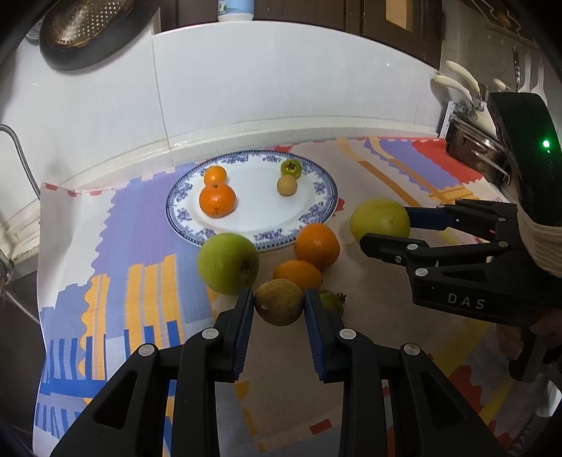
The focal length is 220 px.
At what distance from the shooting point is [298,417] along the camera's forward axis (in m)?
0.107

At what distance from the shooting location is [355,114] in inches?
14.99

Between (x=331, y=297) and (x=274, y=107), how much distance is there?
325 millimetres

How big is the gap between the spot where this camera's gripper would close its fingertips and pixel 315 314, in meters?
0.042

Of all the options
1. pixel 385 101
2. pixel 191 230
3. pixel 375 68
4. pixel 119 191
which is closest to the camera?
pixel 191 230

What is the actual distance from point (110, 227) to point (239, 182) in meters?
0.199

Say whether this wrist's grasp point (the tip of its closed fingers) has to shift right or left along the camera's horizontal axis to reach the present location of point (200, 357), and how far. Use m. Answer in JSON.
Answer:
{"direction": "left", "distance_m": 0.026}

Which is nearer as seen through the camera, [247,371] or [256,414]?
[256,414]

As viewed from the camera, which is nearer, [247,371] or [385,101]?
[247,371]

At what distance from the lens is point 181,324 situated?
0.504 ft

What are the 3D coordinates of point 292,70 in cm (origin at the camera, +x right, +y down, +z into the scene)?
(2.3, -28.2, 28.2)

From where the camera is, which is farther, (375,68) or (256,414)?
(375,68)

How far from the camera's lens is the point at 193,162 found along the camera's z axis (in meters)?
0.325

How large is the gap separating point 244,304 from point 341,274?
0.118 m

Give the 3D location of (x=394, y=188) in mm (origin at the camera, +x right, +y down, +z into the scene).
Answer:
(183, -79, 298)

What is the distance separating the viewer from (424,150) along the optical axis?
0.433m

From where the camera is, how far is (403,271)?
0.624 feet

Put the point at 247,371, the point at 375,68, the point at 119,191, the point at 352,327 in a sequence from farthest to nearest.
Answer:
the point at 375,68
the point at 119,191
the point at 352,327
the point at 247,371

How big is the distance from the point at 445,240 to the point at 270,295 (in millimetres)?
249

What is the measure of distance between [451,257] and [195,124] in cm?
36.7

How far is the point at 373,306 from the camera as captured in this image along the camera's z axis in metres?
0.166

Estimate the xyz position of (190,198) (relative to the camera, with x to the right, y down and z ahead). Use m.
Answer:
(-0.114, -0.052, 0.261)

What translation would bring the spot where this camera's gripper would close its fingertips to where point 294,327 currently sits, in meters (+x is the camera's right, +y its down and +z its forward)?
(0.013, 0.034, 0.026)

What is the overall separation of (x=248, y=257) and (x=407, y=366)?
0.128 meters

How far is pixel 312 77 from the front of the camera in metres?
0.300

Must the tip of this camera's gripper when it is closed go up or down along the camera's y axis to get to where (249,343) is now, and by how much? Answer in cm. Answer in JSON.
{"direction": "down", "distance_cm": 4.3}

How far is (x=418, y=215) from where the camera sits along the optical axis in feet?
0.517
